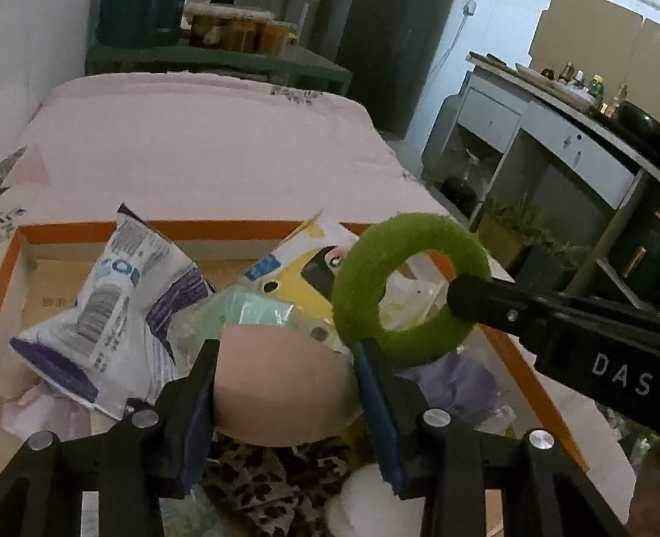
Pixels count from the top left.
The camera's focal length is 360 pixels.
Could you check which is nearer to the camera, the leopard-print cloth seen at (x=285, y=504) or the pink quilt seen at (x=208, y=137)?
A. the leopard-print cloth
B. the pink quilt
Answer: A
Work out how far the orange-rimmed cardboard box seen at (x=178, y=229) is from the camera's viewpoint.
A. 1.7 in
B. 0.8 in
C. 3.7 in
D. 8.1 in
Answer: D
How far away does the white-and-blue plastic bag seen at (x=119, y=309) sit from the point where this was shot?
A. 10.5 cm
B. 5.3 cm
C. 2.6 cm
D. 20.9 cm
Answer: A
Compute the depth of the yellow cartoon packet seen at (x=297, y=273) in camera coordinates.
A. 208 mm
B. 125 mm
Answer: A
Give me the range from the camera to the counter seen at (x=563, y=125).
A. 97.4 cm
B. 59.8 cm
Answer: A
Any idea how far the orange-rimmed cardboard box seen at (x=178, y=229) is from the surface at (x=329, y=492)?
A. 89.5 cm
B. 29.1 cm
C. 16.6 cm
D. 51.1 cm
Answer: C
